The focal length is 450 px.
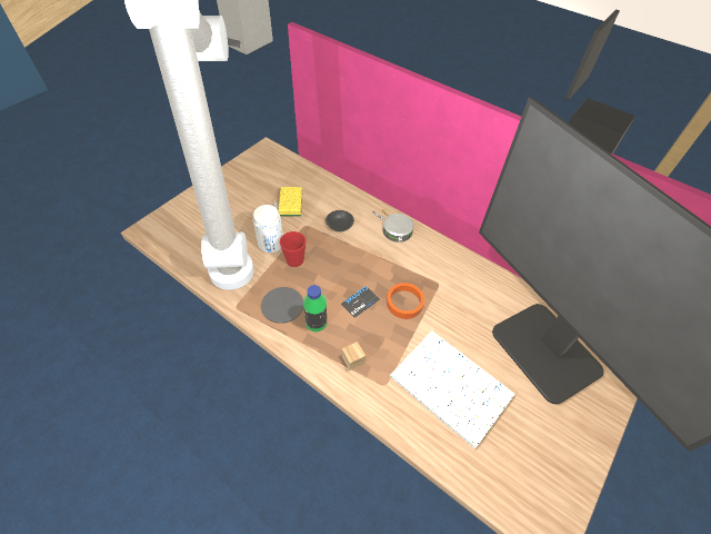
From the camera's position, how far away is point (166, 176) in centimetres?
271.2

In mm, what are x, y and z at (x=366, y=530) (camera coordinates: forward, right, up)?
(1601, 38, -945)

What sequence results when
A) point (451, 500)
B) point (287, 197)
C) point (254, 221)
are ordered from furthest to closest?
point (451, 500), point (287, 197), point (254, 221)

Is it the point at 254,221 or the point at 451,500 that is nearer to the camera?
the point at 254,221

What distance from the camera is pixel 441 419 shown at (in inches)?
37.07

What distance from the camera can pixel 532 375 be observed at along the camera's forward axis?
1001 mm

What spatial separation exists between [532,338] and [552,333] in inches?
2.26

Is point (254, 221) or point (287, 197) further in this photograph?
point (287, 197)

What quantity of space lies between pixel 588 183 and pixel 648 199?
0.10 metres

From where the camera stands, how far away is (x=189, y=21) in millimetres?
706

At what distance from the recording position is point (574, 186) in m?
0.80

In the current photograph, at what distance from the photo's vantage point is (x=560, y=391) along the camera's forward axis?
38.59 inches

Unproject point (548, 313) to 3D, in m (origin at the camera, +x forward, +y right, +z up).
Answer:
(1.104, 0.478, -0.114)

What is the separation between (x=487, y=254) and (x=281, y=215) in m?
0.66

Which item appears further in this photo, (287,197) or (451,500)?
(451,500)

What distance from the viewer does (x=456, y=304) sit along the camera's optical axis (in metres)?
1.12

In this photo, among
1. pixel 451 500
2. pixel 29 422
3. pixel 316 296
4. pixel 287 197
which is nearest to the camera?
pixel 316 296

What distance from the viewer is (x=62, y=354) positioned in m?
1.98

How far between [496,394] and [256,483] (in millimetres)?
1125

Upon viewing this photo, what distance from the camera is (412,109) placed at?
1.26 metres

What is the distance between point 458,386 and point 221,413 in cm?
121.2

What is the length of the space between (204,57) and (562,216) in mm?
780

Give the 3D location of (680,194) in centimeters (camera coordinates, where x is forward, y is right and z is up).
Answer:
(95.6, 69.8, 15.6)
